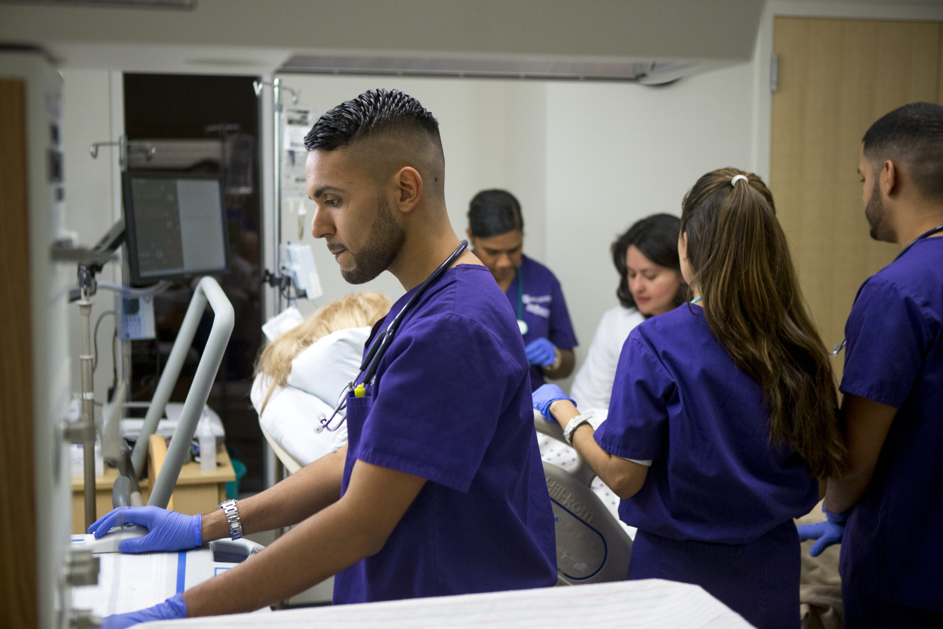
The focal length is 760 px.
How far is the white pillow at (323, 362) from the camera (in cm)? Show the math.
Opposite edges: (370, 326), (328, 404)
True size: about 23.4 cm
Apparent size = sqrt((370 - 328)^2 + (404 - 326)^2) = 89 px
Depth = focal length * true size / apparent size = 760 * 23.4 / 89 = 199.8 cm
